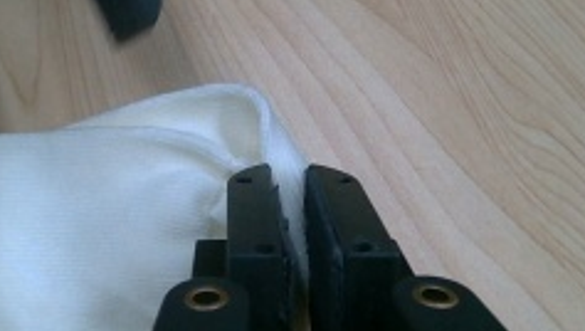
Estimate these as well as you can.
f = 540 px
[request] Which lies at a shorter distance from the camera: the surface at (122, 272) or the surface at (544, 137)?
[reply] The surface at (122, 272)
[request] Tell me the distance from the viewpoint to the cloth at pixel (82, 235).
[reply] Around 8.6 cm
[request] Can you tell how far the surface at (213, 196) is from the camera?
[reply] Around 9.0 cm
[request] What is the distance between the camera and the surface at (556, 100)?
[reply] Around 19.9 cm
[request] The surface at (339, 67) or the surface at (8, 117), which one's closer?
[reply] The surface at (8, 117)
